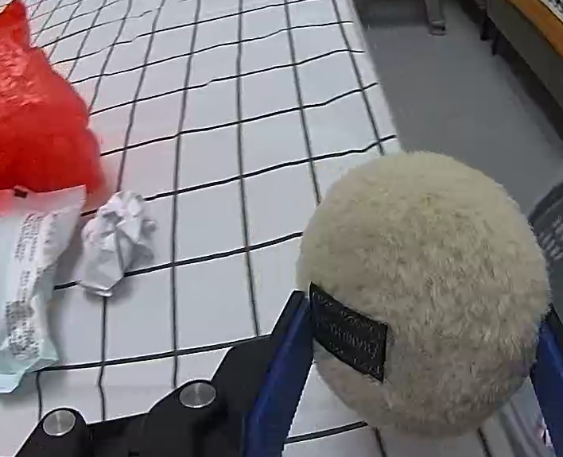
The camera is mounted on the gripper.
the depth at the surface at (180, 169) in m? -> 0.280m
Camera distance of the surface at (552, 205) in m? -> 0.257m
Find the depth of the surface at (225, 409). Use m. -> 0.081m
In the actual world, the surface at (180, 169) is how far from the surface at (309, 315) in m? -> 0.188m
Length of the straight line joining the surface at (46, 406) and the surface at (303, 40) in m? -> 0.287m
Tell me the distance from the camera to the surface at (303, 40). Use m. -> 0.336m
